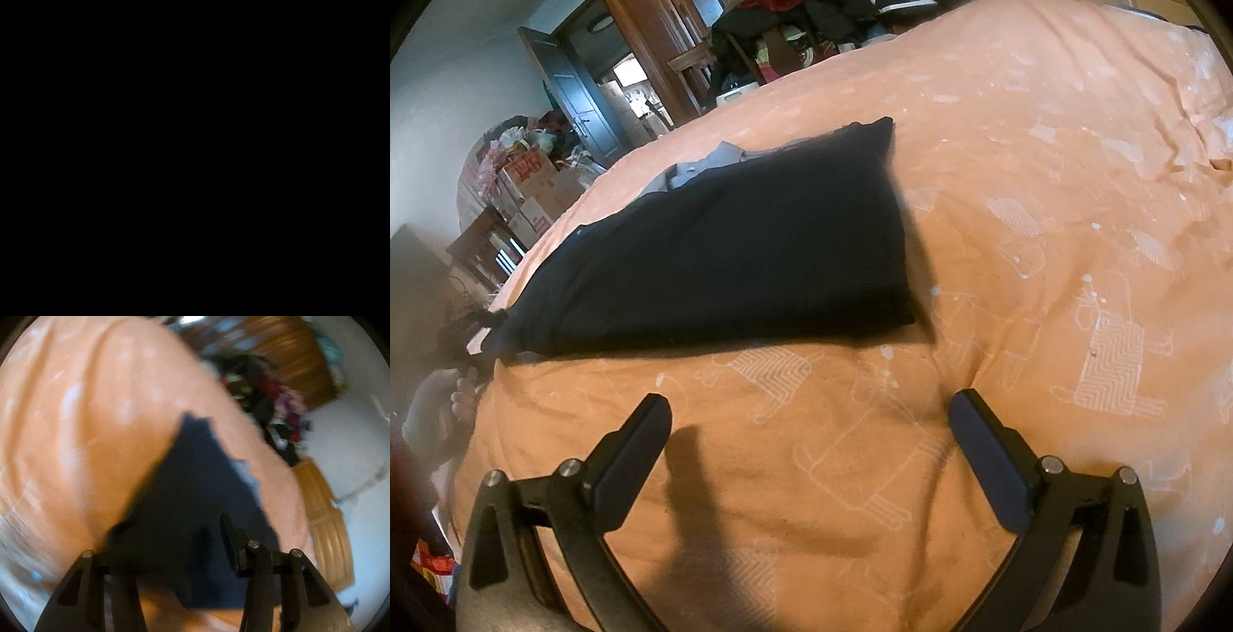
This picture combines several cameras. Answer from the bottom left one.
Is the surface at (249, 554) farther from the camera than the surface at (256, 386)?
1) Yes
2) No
2

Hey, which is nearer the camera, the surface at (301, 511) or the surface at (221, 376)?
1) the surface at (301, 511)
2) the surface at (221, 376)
1

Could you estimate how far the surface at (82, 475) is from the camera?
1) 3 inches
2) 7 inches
1

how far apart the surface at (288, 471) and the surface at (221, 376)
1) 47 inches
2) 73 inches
1

